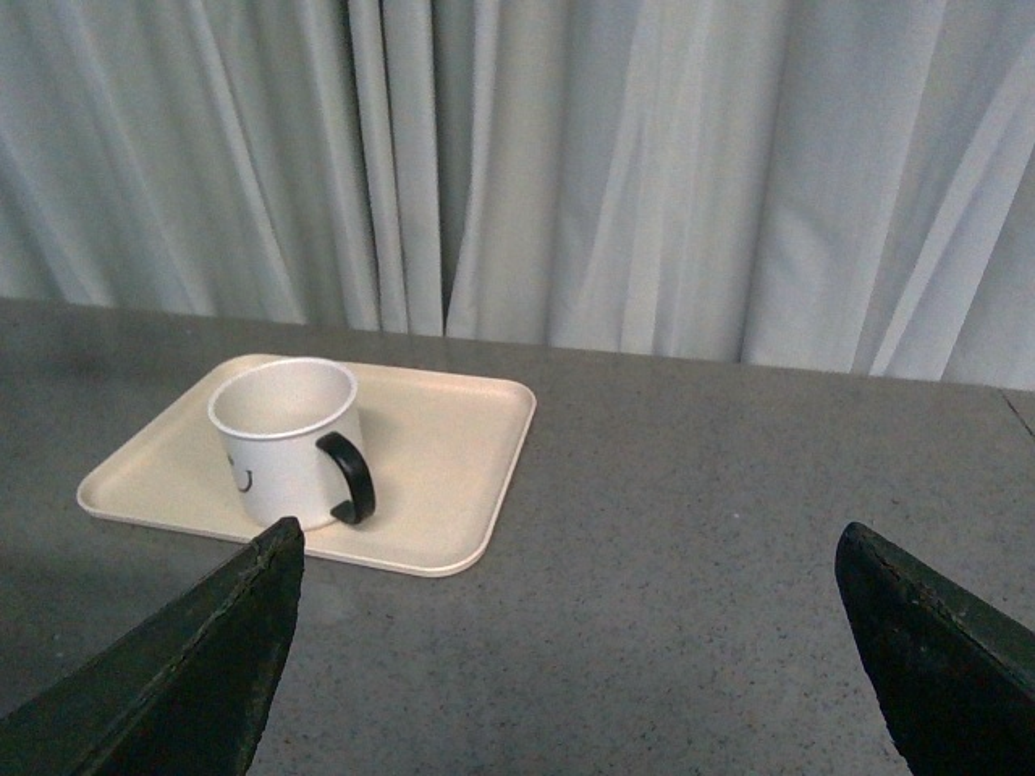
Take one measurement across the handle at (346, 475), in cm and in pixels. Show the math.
Physical size ~ 6.0 cm
Endpoints: (337, 432), (357, 522)
Size in the image = sqrt((357 - 337)**2 + (522 - 432)**2) = 92 px
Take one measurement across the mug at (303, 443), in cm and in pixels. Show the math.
Physical size ~ 8.4 cm
Endpoints: (227, 455), (362, 434)
Size in the image = sqrt((362 - 227)**2 + (455 - 434)**2) = 137 px
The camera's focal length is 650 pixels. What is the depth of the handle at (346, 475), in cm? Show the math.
Distance from the camera = focal length * physical size / size in the image = 650 * 6.0 / 92 = 42.4 cm
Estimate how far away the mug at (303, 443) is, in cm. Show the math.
Distance from the camera = focal length * physical size / size in the image = 650 * 8.4 / 137 = 39.9 cm
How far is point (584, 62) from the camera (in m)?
0.498
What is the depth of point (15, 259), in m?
0.769
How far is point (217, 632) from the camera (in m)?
0.074
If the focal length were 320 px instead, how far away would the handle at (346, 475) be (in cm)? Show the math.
Distance from the camera = focal length * physical size / size in the image = 320 * 6.0 / 92 = 20.9 cm
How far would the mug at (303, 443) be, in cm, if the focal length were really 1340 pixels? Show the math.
Distance from the camera = focal length * physical size / size in the image = 1340 * 8.4 / 137 = 82.2 cm
